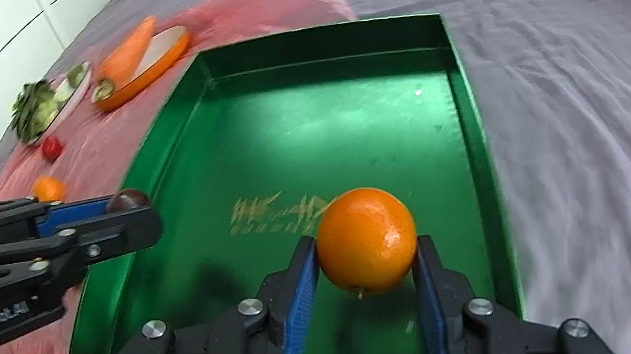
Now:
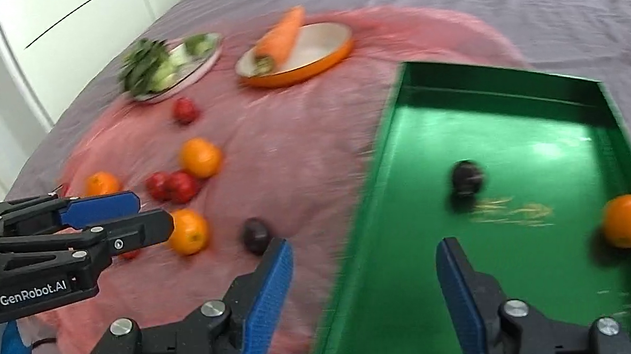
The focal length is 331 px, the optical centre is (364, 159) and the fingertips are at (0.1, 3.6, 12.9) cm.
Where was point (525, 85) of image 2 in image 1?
[348, 41]
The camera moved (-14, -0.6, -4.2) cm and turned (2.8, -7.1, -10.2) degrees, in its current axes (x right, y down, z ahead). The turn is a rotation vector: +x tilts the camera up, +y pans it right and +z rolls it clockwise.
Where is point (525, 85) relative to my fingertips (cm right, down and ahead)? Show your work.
In image 1: (348, 41)
Lens distortion: too large to triangulate
Depth ~ 30.8 cm
Right of the camera ~ 16.8 cm
Down from the camera ~ -7.7 cm
Offset = (right, down, depth) - fingertips = (16.8, -7.7, 30.8) - (0.1, 3.6, 12.9) = (16.7, -11.3, 17.9) cm
If I closed now, would that point be between the fingertips? no
